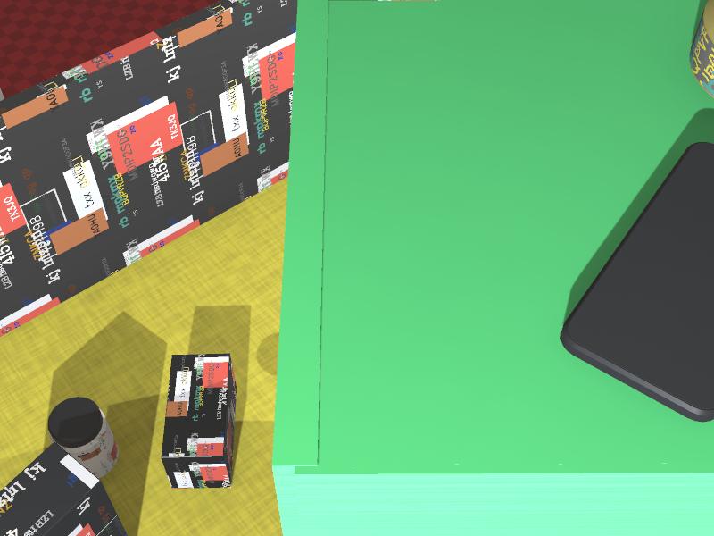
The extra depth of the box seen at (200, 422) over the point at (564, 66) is 21.3 inches.
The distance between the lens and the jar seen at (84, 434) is 40.4 inches.
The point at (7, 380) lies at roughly 46.4 inches from the camera.
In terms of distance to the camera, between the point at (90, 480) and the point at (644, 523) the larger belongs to the point at (90, 480).
